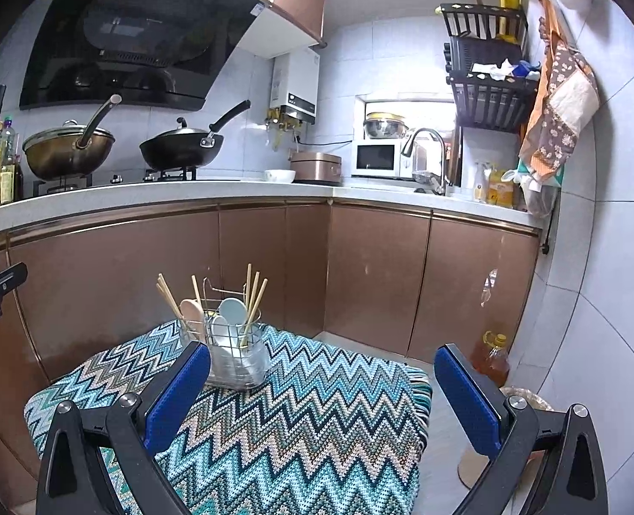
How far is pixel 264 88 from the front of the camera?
1386 millimetres

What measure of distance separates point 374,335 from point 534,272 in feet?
2.54

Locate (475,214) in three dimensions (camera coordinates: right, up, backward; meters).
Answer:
(0.586, 0.164, -0.845)

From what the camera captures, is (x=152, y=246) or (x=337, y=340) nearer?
(x=152, y=246)

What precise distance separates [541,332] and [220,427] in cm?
95.0

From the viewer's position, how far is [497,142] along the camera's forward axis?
114.4cm

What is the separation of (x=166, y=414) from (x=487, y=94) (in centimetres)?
126.8

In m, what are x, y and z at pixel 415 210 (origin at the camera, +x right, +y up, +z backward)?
(0.387, 0.188, -0.983)

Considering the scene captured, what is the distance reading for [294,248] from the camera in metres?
1.01

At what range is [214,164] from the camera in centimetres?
124.7

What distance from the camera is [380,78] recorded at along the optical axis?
4.752 ft

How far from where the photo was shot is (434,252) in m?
0.97

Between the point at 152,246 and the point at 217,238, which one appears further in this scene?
the point at 217,238

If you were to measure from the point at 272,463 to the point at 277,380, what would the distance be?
0.591ft

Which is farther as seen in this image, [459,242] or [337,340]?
[337,340]

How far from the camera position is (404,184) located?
4.891 ft

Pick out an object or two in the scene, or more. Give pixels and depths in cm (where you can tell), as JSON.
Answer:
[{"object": "wooden spoon", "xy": [193, 313], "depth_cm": 38.7}, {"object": "zigzag-patterned cloth", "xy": [282, 422], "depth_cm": 33.2}, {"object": "oil bottle", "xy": [492, 356], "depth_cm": 77.4}, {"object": "wire utensil holder", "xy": [233, 353]}, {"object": "white counter", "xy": [188, 191], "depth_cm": 58.1}]

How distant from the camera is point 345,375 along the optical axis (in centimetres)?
45.3
